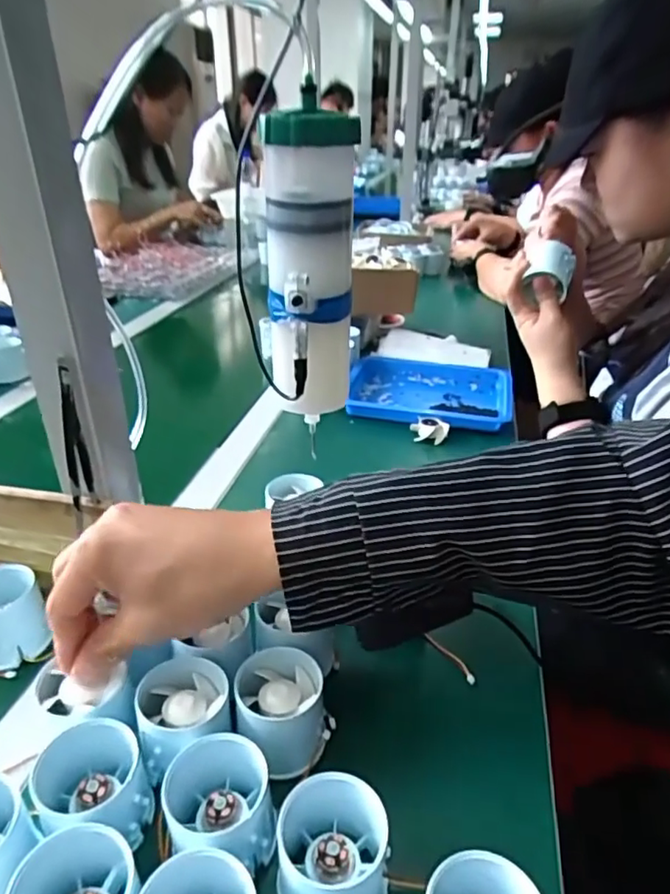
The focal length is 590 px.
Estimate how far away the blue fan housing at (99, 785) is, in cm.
31.1
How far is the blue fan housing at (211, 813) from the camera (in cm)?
30.4
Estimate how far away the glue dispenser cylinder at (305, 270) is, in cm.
37.8
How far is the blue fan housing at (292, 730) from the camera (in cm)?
35.3
